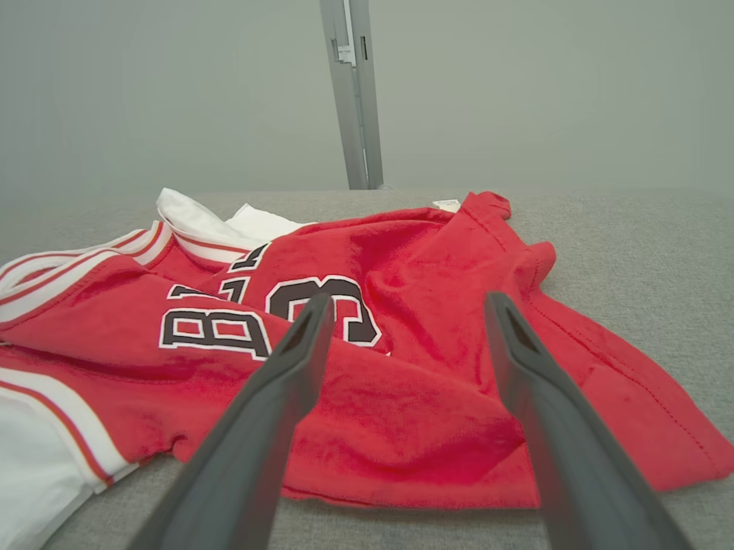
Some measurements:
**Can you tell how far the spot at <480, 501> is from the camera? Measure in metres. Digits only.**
0.143

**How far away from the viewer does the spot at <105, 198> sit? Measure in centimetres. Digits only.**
50.7

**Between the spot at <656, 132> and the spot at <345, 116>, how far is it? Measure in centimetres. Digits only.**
54.7

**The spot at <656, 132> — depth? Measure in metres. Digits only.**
0.606

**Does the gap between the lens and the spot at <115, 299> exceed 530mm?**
Nope.

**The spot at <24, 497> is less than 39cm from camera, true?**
Yep.

